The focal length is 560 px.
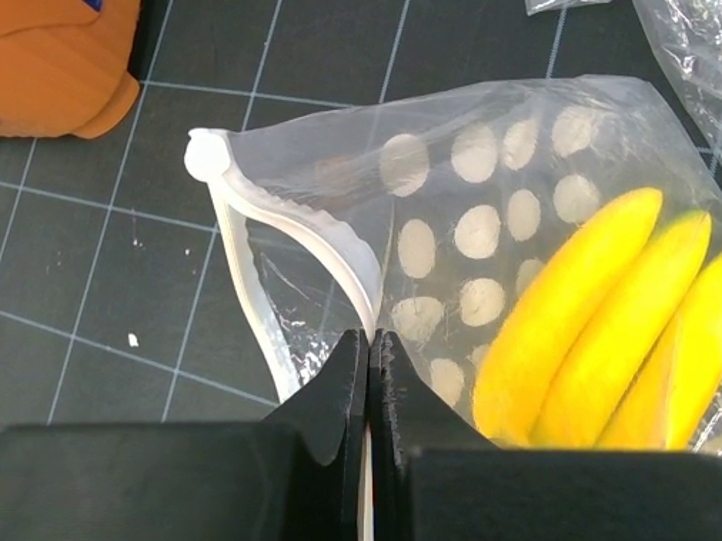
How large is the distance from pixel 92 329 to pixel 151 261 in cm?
7.4

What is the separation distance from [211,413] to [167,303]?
0.296 feet

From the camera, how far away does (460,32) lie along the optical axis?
1.242 ft

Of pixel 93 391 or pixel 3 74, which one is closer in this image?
pixel 3 74

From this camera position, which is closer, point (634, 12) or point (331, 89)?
point (634, 12)

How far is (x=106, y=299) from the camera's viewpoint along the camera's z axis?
0.446 metres

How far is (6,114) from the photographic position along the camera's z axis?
15.79 inches

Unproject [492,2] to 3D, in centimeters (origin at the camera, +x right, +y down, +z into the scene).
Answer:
(8.9, -18.1, 37.4)

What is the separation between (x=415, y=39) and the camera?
389 mm

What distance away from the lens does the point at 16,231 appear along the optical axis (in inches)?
19.24

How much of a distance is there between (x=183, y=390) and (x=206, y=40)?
0.274 m

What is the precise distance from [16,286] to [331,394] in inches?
18.86

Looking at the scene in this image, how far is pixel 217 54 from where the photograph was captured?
44.4 cm

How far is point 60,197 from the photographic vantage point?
477 mm

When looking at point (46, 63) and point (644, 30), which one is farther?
point (46, 63)

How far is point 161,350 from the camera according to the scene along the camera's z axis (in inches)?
16.59

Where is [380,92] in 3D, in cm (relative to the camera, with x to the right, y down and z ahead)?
(1.4, -12.5, 39.2)
